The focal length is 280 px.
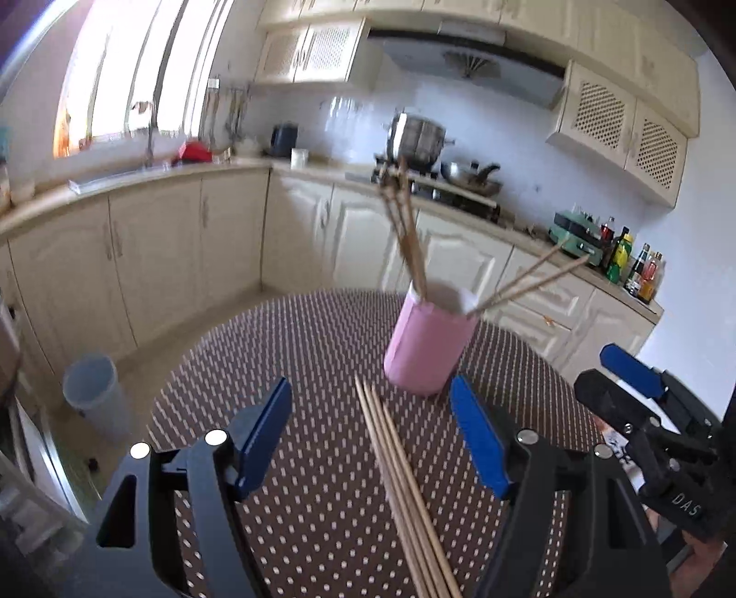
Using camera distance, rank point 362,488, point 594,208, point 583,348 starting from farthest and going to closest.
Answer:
point 594,208 > point 583,348 > point 362,488

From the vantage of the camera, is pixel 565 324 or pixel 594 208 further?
pixel 594 208

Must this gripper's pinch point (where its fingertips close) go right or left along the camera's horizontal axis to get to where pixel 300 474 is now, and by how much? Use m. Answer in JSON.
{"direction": "left", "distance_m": 0.065}

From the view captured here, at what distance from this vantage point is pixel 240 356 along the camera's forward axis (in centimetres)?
33.8

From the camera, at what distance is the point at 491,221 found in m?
1.173

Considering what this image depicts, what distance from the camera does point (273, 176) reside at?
4.833 feet

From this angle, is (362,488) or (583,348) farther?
(583,348)

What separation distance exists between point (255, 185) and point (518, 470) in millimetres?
1687

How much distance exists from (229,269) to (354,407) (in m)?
1.492

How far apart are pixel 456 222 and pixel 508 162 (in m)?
0.803

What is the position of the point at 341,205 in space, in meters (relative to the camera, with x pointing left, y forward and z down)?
(0.146, 1.373, -0.514)

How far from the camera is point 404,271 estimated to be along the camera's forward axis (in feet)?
4.325

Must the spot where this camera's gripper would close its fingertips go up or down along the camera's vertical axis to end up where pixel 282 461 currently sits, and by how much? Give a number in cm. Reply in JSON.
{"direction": "down", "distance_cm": 11.3}

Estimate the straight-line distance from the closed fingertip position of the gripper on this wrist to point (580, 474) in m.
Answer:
0.099

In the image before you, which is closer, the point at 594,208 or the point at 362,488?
the point at 362,488

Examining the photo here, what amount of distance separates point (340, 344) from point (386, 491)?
0.224 meters

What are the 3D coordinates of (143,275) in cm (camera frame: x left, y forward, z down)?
(100.7, 96.2, -14.1)

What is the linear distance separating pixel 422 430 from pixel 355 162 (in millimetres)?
1919

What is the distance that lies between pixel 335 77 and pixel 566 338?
6.334 ft

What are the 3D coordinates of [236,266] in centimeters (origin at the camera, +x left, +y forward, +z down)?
(80.4, 156.7, -24.9)

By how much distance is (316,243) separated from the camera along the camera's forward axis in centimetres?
153.6

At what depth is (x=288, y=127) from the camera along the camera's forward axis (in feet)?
5.464

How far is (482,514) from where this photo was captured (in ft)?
0.673

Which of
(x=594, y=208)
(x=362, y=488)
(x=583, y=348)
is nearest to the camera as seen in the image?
(x=362, y=488)

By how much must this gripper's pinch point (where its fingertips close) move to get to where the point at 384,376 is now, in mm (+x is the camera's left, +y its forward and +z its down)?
(-20, 235, 55)

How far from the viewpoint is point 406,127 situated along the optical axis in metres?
1.298

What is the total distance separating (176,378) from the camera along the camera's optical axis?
27.6 centimetres
